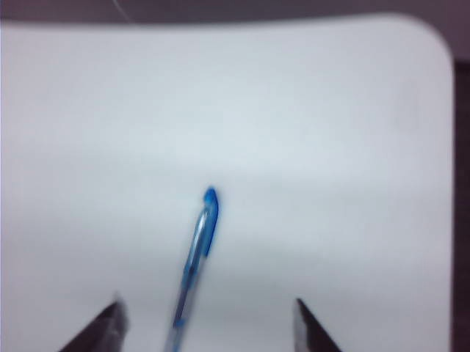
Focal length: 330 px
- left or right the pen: left
